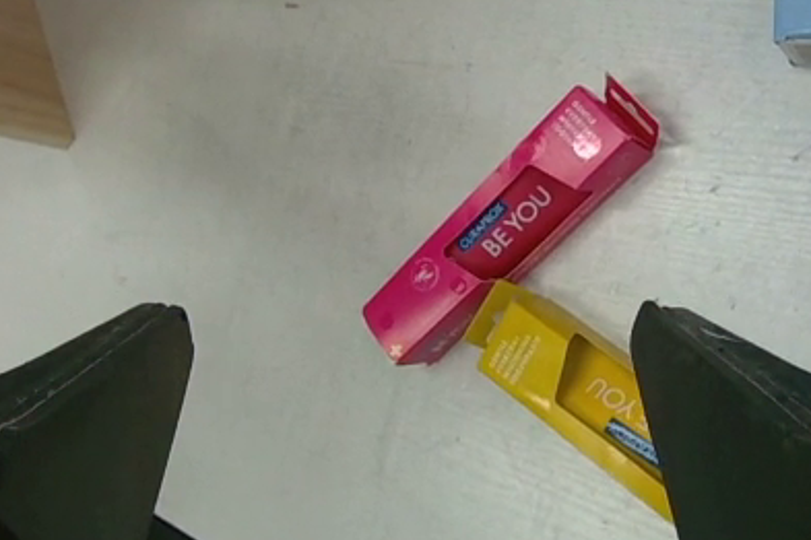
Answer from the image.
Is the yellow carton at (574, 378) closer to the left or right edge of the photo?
Right

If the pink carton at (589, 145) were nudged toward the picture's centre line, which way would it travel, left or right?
Left

